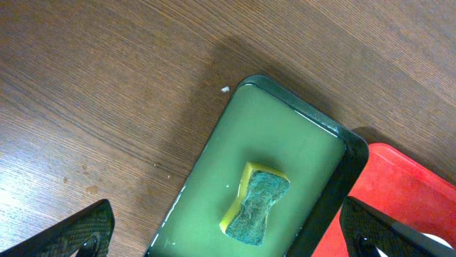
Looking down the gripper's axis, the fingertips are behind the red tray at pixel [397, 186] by 20.0 cm.
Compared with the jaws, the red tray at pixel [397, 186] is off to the right.
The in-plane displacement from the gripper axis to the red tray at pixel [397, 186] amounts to 25.4 cm to the right and 15.6 cm down.
